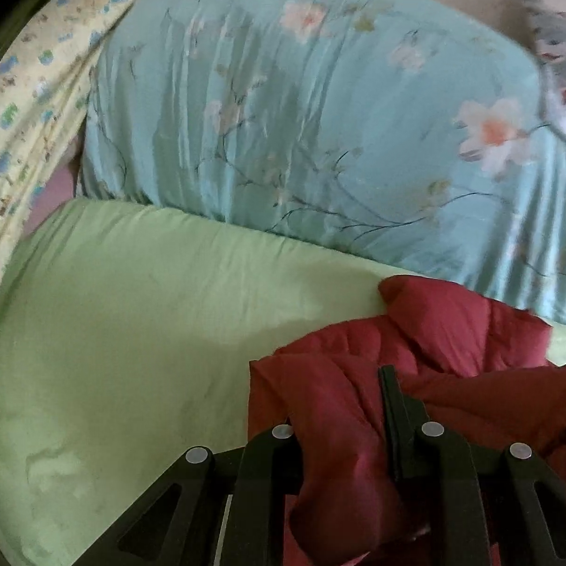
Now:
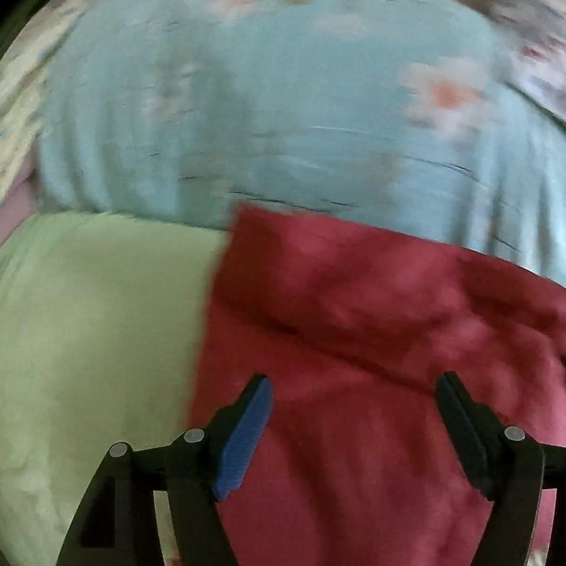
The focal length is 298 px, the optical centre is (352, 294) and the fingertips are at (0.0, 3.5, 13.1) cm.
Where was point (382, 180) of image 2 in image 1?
[430, 204]
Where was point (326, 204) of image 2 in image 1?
[378, 221]
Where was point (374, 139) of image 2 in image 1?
[426, 166]
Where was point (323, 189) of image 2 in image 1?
[376, 206]
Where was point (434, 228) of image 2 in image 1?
[472, 249]
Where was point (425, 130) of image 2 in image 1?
[471, 162]
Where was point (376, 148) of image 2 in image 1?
[427, 175]
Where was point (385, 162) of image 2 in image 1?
[433, 187]
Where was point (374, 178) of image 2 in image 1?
[423, 201]
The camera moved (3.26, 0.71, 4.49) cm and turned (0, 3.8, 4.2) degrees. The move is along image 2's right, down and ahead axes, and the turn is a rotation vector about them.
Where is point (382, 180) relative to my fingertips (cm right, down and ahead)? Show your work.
Same point in image 1: (430, 204)
Lens distortion: too large to triangulate
Depth by eye ≈ 31.1 cm
Right of the camera ≈ 3.3 cm
Down from the camera ≈ -12.6 cm
From the fingertips = (right, down, depth) − fingertips = (3.3, -12.6, 31.1) − (0.0, 3.5, 13.1) = (3.3, -16.1, 18.0) cm
Would closing now pinch that exact spot? no
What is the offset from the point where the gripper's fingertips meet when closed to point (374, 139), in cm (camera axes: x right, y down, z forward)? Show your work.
Same point in image 1: (426, 166)
Lens distortion: too large to triangulate
Depth by eye ≈ 28.6 cm
Right of the camera ≈ 2.4 cm
Down from the camera ≈ -16.6 cm
From the fingertips = (right, down, depth) − fingertips = (2.4, -16.6, 28.6) − (0.0, 3.5, 13.1) = (2.4, -20.1, 15.5) cm
Would closing now pinch that exact spot? no
